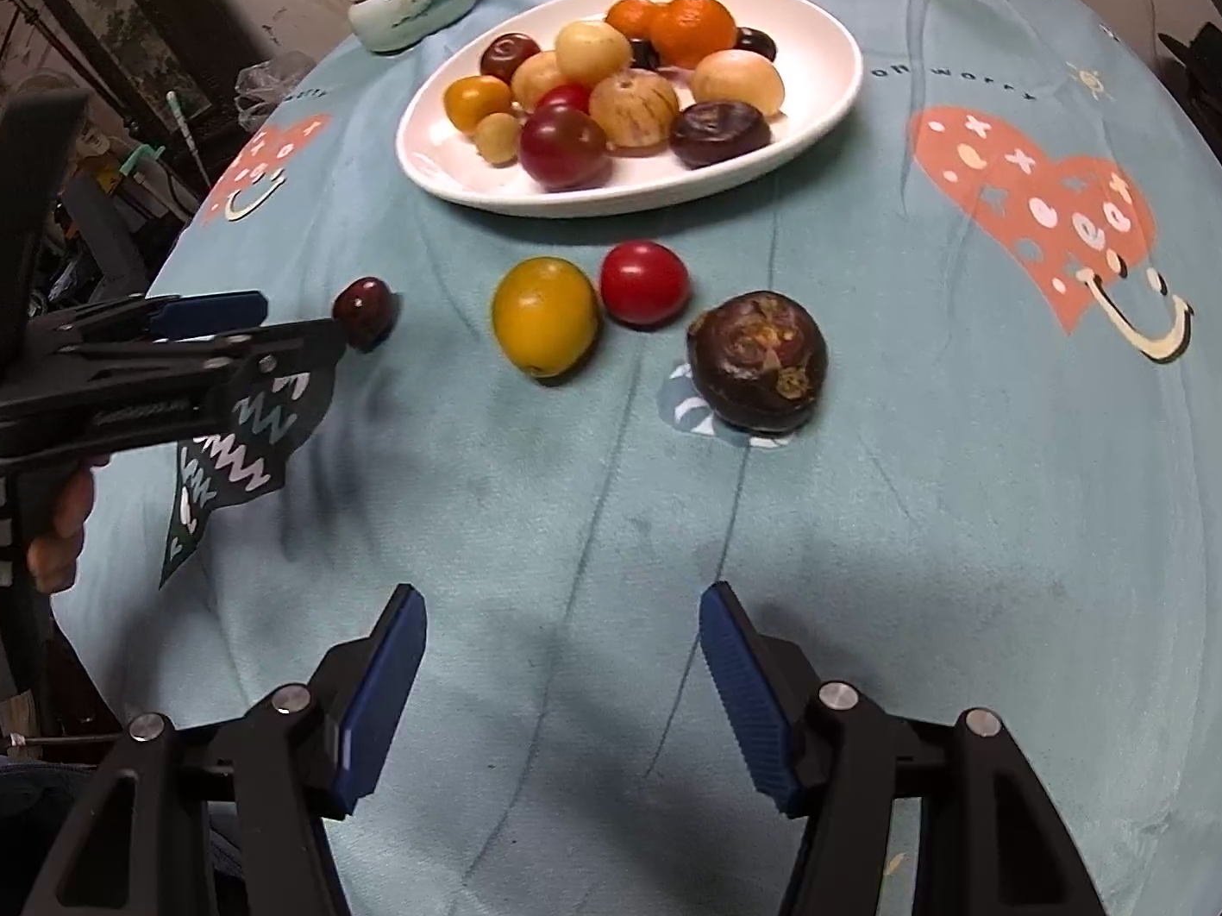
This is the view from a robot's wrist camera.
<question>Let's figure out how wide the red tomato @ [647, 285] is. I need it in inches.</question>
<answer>1.2</answer>
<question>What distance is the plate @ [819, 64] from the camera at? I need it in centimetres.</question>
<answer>19.3</answer>
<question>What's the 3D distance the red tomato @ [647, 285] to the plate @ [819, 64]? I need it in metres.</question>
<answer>0.180</answer>
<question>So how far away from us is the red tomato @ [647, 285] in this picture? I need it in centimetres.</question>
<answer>17.1</answer>
